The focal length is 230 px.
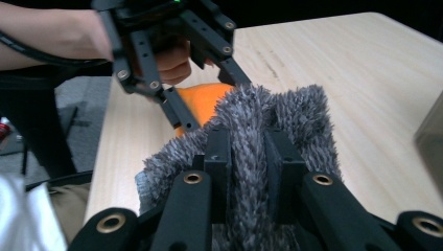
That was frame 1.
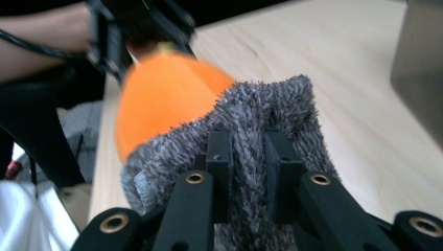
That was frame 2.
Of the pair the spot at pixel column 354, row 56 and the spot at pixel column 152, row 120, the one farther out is the spot at pixel column 354, row 56.
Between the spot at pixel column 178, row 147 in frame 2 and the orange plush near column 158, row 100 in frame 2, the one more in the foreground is the spot at pixel column 178, row 147 in frame 2.
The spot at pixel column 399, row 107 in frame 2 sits 10 inches from the camera.
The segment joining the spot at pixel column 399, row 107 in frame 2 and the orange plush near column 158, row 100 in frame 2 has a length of 10 inches.
